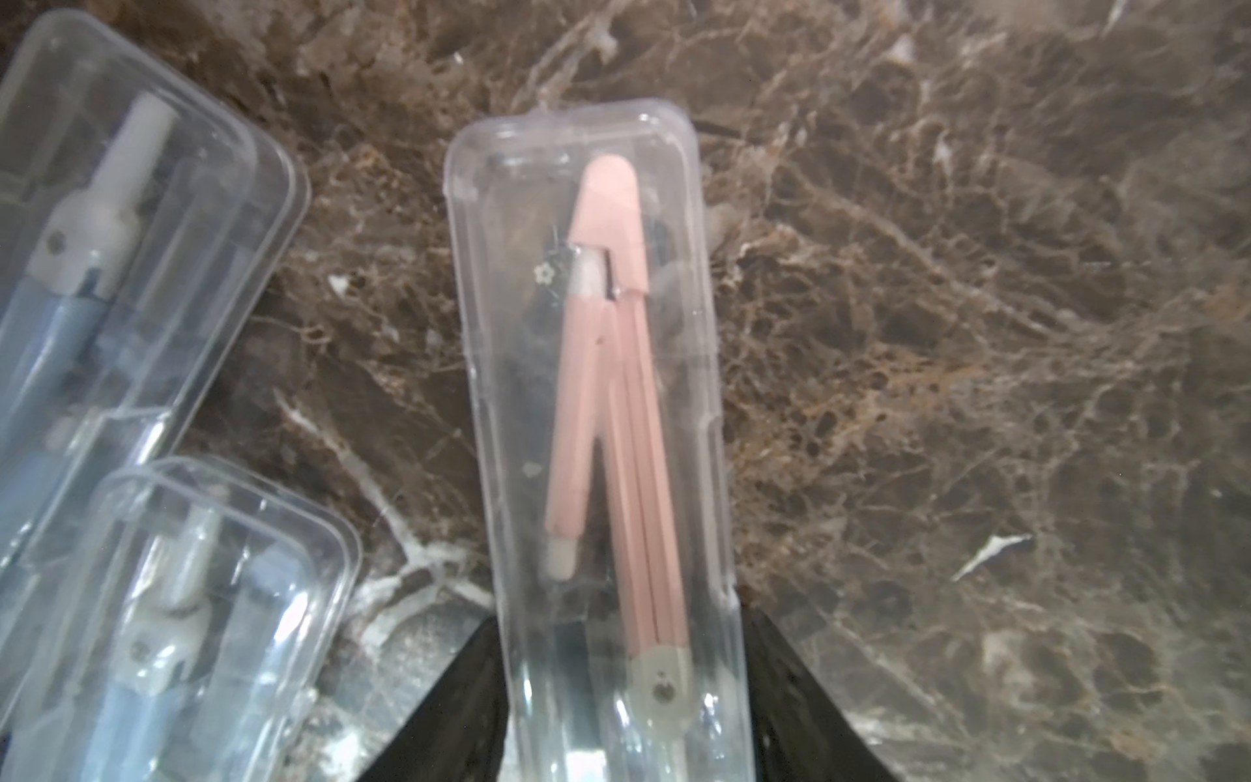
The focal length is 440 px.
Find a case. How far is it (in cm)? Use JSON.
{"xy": [575, 202], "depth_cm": 9.0}
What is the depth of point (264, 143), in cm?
8.2
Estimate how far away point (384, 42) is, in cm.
8.9
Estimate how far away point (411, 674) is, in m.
0.098
